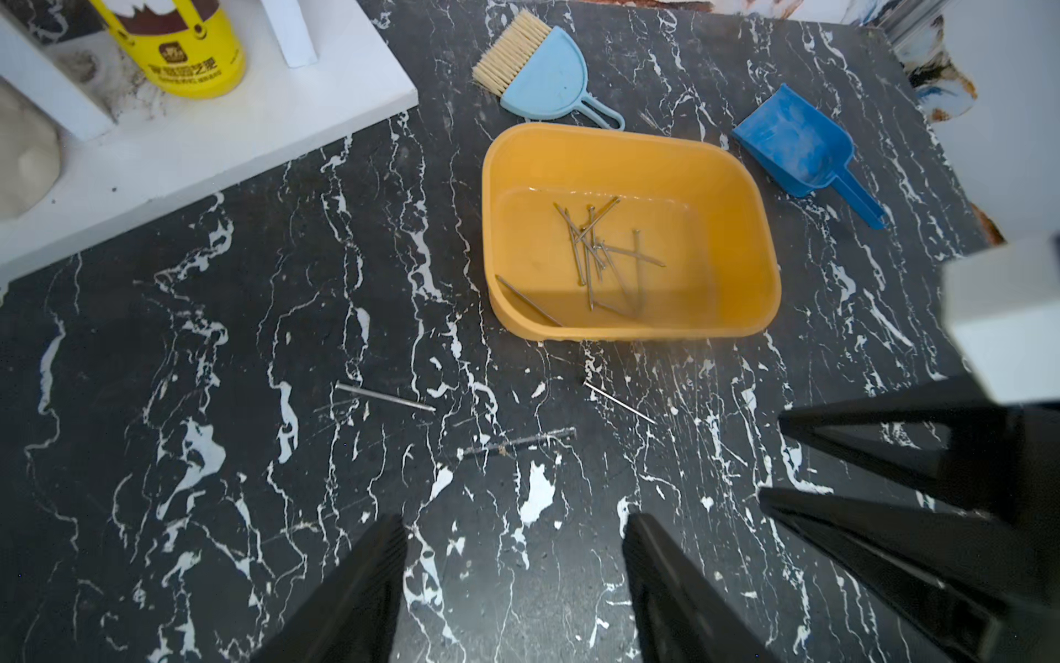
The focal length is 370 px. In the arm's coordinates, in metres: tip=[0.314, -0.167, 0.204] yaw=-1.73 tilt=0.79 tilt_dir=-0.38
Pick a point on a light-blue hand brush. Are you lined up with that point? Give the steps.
Light-blue hand brush: pixel (539, 74)
Going straight down, the gripper lands at: (461, 475)
Offset right in the picture ≈ 0.064 m
Offset up in the picture ≈ 0.361 m
Picture right, in the arm's axes = (cos(yaw), sin(yaw)) = (cos(-1.73), sin(-1.73)) = (-0.159, -0.987)
Picture up, in the arm's axes = (-sin(yaw), cos(yaw)) = (0.987, -0.159)
Move = offset right × picture right + offset up × picture up = 0.064 × (-0.159, -0.987) + 0.361 × (0.987, -0.159) = (0.346, -0.121) m
New position = tip + move = (0.314, -0.167) + (0.346, -0.121) = (0.660, -0.288) m
Length of the move = √(0.346² + (-0.121)²) = 0.367 m
Lined up (within 0.02 m)? 0.367 ≥ 0.02, so no
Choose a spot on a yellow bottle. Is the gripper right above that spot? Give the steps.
Yellow bottle: pixel (171, 45)
Going straight down, the gripper lands at: (461, 475)
Offset right in the picture ≈ -0.210 m
Offset up in the picture ≈ 0.263 m
Picture right, in the arm's axes = (cos(yaw), sin(yaw)) = (cos(-1.73), sin(-1.73)) = (-0.159, -0.987)
Picture up, in the arm's axes = (-sin(yaw), cos(yaw)) = (0.987, -0.159)
Move = offset right × picture right + offset up × picture up = -0.210 × (-0.159, -0.987) + 0.263 × (0.987, -0.159) = (0.293, 0.165) m
New position = tip + move = (0.314, -0.167) + (0.293, 0.165) = (0.607, -0.002) m
Length of the move = √(0.293² + 0.165²) = 0.336 m
Lined up (within 0.02 m)? 0.336 ≥ 0.02, so no
